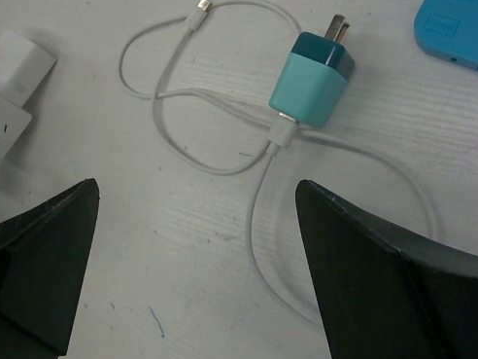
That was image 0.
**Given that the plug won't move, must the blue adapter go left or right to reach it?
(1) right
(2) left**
2

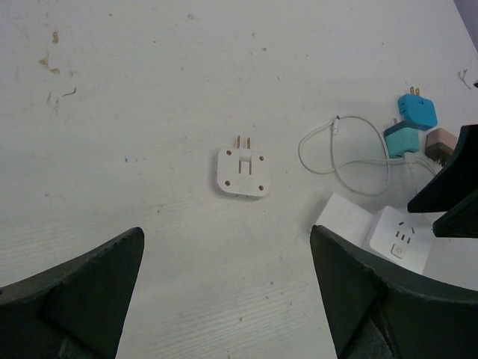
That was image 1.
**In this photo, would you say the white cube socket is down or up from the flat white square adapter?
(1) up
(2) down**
2

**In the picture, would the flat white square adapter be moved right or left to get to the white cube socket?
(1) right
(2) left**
1

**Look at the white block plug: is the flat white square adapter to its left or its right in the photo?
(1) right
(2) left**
2

